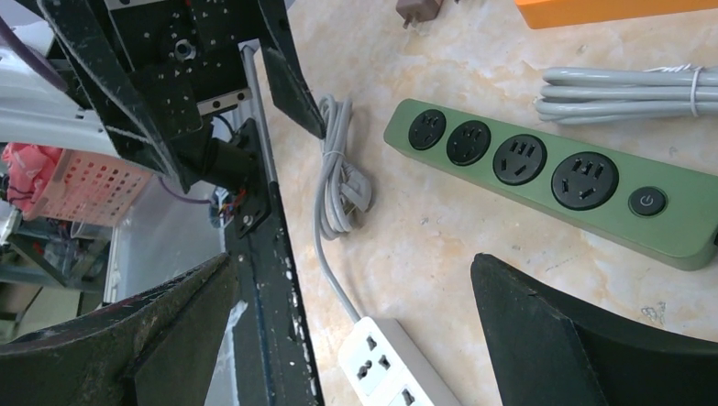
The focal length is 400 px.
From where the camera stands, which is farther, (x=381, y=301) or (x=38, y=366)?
(x=381, y=301)

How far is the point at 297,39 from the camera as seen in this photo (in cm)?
61.3

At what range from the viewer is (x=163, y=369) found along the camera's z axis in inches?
3.67

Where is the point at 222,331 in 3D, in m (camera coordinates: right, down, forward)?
(-0.046, 0.044, 0.135)

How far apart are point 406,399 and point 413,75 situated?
29.9 cm

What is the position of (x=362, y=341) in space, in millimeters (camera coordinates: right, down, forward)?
(3, 107, 307)

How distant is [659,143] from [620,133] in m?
0.02

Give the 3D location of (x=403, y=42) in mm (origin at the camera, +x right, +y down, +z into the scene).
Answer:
(49, -175, 431)

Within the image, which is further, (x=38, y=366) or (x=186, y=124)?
(x=186, y=124)

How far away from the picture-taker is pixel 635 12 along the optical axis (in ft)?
0.86

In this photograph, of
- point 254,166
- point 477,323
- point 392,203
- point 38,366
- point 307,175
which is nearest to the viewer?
point 38,366

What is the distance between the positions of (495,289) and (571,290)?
0.15 metres

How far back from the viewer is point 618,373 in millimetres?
65

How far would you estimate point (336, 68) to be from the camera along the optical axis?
0.51m

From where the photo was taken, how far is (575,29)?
295 millimetres

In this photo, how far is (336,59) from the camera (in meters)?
0.52

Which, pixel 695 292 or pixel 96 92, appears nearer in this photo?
pixel 695 292

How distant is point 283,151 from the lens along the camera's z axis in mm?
540

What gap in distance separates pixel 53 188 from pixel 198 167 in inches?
20.47

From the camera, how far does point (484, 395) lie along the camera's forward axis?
10.25 inches

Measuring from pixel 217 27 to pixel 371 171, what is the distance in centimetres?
19.5

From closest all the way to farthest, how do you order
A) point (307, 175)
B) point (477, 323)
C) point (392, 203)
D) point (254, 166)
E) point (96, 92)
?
point (96, 92), point (477, 323), point (392, 203), point (307, 175), point (254, 166)

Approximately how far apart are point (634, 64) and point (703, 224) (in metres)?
0.13
